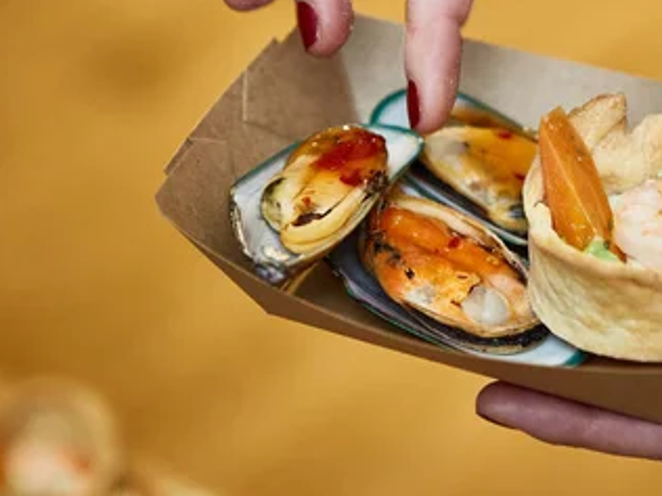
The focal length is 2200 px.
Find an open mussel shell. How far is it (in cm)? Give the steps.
Location: (315, 195)
Endpoints: (244, 250), (409, 130)
Span in pixels = √((409 - 244)² + (250 - 130)²) = 204 px
True span ≈ 4.8 cm
Distance from the camera = focal length · true span / span in pixels = 2200 · 4.8 / 204 = 51.8 cm
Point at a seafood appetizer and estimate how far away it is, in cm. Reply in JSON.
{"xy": [644, 231], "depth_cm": 49.7}
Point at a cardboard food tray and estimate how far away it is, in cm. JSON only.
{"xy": [520, 93], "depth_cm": 57.2}
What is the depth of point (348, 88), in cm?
56.9
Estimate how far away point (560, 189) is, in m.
0.499
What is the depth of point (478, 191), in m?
0.544
